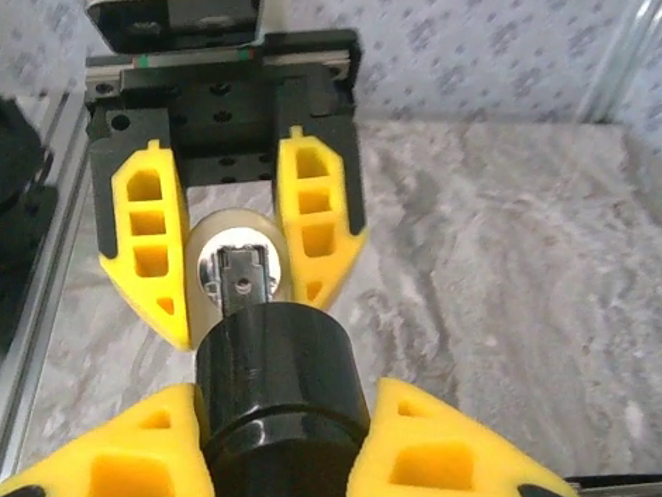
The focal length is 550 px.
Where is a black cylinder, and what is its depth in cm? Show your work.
Location: (285, 407)
Opposite edges: (203, 437), (368, 420)
Apparent span = √((368 − 203)² + (437 − 420)²) = 166 px
True span ≈ 2.4 cm
Depth = focal length × true span / apparent span = 550 × 2.4 / 166 = 8.0 cm
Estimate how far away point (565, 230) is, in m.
0.587
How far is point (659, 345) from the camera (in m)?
0.474
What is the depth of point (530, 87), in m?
0.802
